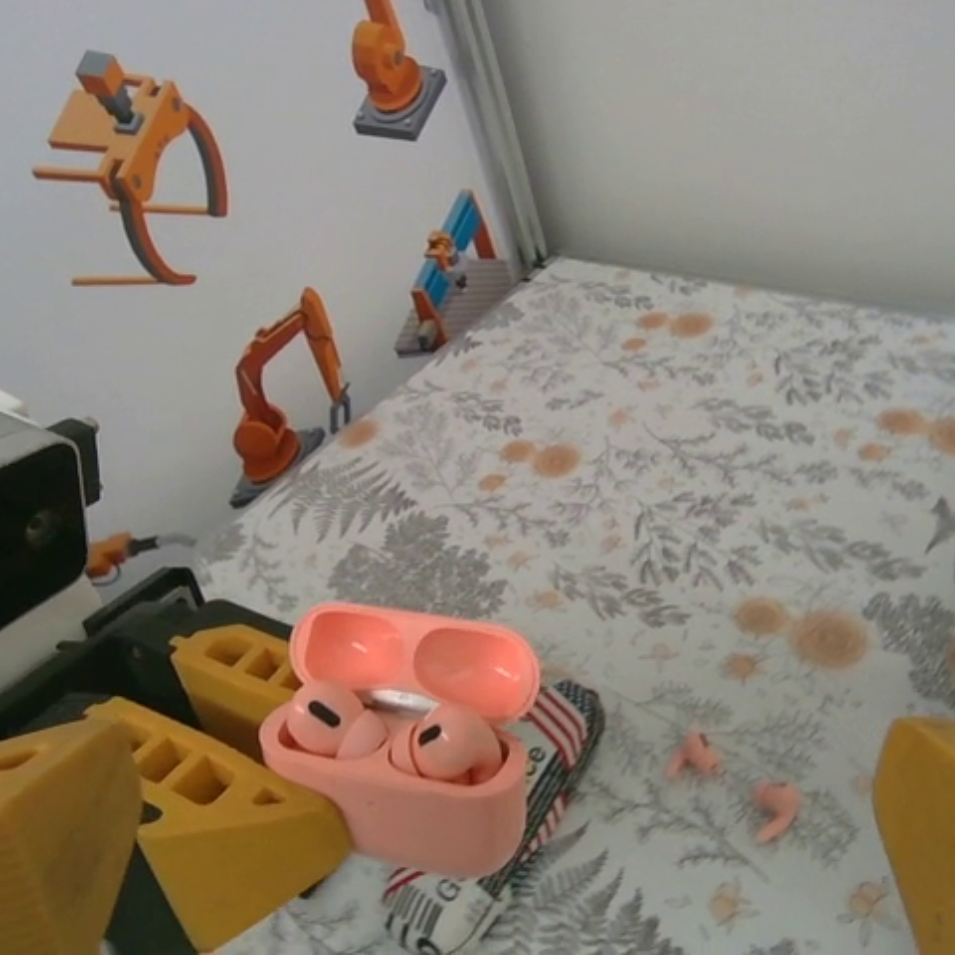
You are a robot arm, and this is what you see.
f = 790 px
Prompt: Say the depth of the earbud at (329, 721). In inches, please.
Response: Its depth is about 6.5 in.

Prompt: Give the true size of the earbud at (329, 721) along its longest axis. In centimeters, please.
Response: It's about 2.1 cm long.

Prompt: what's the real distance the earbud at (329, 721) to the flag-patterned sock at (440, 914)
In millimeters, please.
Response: It comes to 264 mm.

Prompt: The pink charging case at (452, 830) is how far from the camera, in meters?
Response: 0.158 m from the camera.

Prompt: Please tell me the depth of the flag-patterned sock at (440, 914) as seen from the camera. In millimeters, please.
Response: It's about 376 mm away.

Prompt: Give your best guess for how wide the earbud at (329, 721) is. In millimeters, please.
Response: That'd be about 14 mm.

